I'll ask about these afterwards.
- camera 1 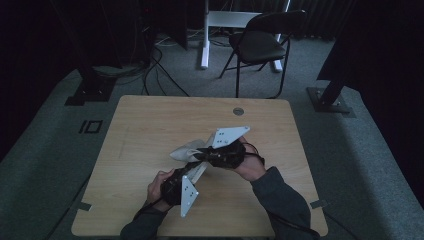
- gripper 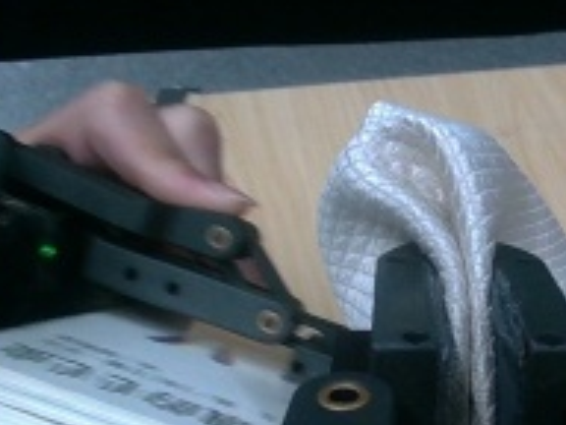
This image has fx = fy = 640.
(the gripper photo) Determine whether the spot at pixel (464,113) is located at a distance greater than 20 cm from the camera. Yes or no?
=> yes
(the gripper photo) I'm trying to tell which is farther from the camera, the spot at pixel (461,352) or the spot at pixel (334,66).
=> the spot at pixel (334,66)
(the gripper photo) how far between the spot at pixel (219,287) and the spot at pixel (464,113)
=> 35.8 cm
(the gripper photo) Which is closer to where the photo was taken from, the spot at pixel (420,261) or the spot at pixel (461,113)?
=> the spot at pixel (420,261)
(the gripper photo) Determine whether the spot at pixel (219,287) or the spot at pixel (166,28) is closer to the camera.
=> the spot at pixel (219,287)
